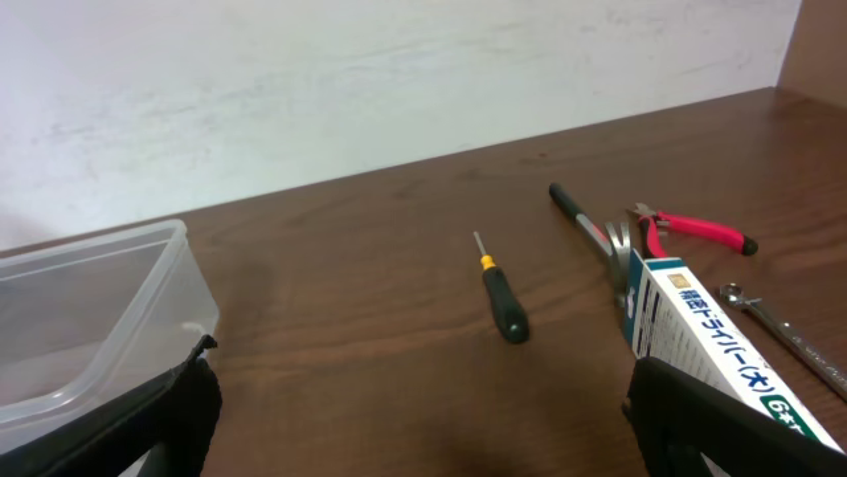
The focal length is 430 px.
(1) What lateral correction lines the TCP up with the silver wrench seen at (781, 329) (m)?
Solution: right by 0.231m
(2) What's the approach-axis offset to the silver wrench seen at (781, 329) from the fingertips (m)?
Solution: roughly 0.154m
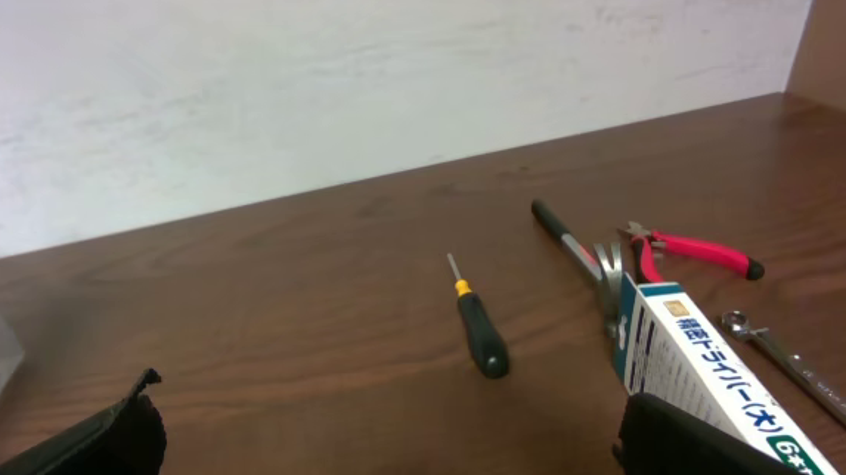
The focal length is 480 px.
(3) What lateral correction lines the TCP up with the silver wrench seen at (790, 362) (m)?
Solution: right by 0.231m
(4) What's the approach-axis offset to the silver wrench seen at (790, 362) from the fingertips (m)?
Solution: roughly 0.154m
